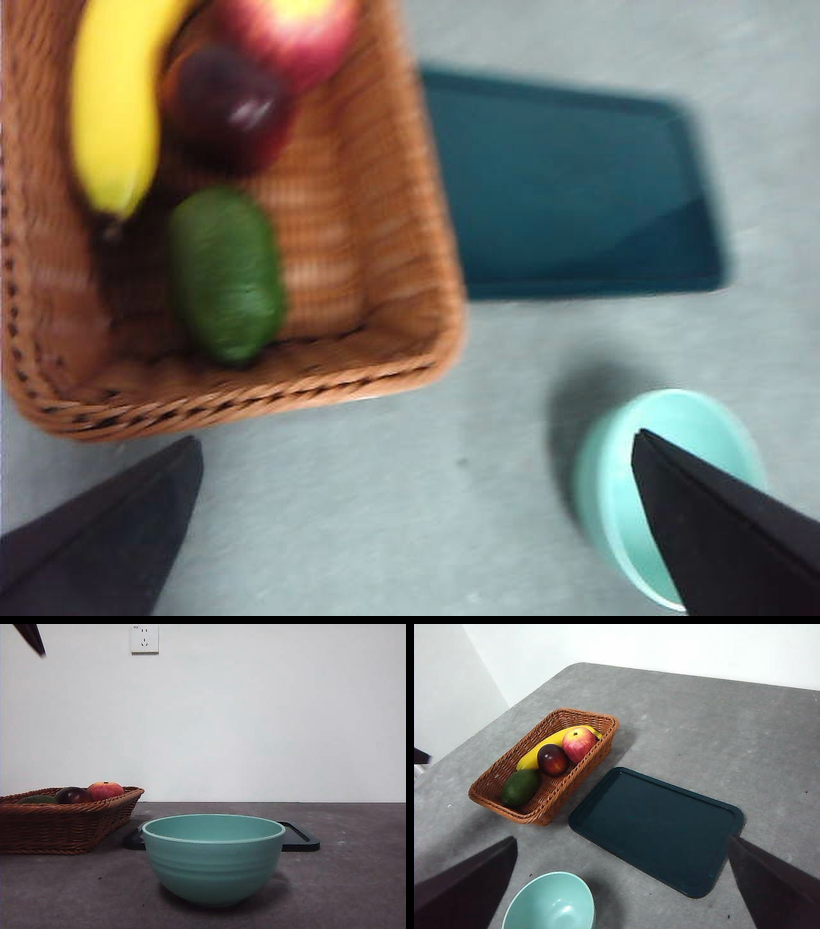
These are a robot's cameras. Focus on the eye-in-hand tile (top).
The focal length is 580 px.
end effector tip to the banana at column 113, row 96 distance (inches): 9
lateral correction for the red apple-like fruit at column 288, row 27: left
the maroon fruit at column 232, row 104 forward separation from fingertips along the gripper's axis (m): 0.18
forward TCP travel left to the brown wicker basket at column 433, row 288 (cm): 18
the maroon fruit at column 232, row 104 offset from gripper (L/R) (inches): left 3
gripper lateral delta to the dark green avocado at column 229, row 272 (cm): left 9
